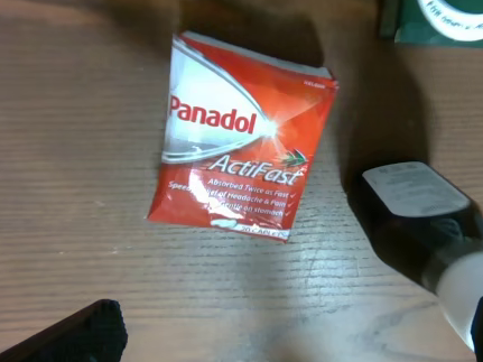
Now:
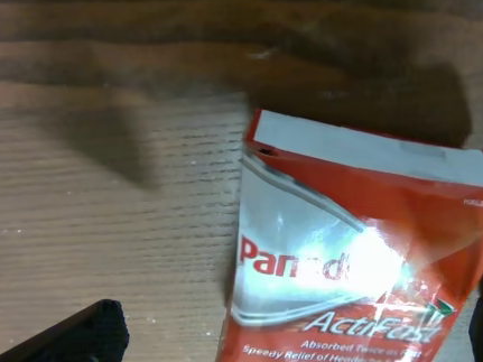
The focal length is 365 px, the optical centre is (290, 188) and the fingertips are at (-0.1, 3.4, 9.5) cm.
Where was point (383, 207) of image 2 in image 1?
[256, 79]
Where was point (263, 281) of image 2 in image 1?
[183, 126]
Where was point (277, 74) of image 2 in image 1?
[201, 12]
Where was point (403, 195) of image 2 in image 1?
[268, 73]
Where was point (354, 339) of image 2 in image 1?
[243, 179]
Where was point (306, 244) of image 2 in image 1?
[210, 100]
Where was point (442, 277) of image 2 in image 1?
[294, 132]
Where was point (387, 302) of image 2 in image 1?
[262, 149]
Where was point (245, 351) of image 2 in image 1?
[170, 186]
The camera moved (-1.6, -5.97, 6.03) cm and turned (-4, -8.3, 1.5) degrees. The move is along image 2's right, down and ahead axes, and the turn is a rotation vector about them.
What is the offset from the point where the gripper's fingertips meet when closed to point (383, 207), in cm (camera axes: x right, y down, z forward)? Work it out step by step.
Same point in image 1: (256, 79)
Lens distortion: small
With the camera's turn undone = (256, 79) rotated by (4, 8.3, -1.5) degrees = (306, 51)
Shift in y = 51 - 207 = -156 px
Pixels from centre = 51 - 188 = -137 px
Depth = (focal length * move down - pixels from centre * move ahead) / shift = (365 * (-5.97) - (-137) * 6.03) / (-156) = (-2179.05 - (-826.11)) / (-156) = -1352.94 / (-156) = 8.7 cm
Right of the camera = (x - centre x) * depth / focal length = (383 - 290) * 8.7 / 365 = 2.2 cm
Down from the camera = (y - centre y) * depth / focal length = (207 - 188) * 8.7 / 365 = 0.5 cm
From the fingertips = (right, down, depth) - fingertips = (2.2, 0.5, 8.7) - (-0.1, 3.4, 9.5) = (2.3, -2.9, -0.8) cm
Would the fingertips close on that exact spot? no
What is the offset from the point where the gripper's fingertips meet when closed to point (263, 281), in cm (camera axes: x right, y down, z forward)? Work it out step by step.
Same point in image 1: (183, 126)
Lens distortion: small
With the camera's turn undone = (183, 126) rotated by (4, 8.3, -1.5) degrees = (236, 104)
Shift in y = 104 - 281 = -177 px
Pixels from centre = 104 - 188 = -84 px
Depth = (focal length * move down - pixels from centre * move ahead) / shift = (365 * (-5.97) - (-84) * 6.03) / (-177) = (-2179.05 - (-506.52)) / (-177) = -1672.53 / (-177) = 9.4 cm
Right of the camera = (x - centre x) * depth / focal length = (263 - 290) * 9.4 / 365 = -0.7 cm
Down from the camera = (y - centre y) * depth / focal length = (281 - 188) * 9.4 / 365 = 2.4 cm
From the fingertips = (right, down, depth) - fingertips = (-0.7, 2.4, 9.4) - (-0.1, 3.4, 9.5) = (-0.6, -1.0, -0.1) cm
Would the fingertips close on that exact spot? yes
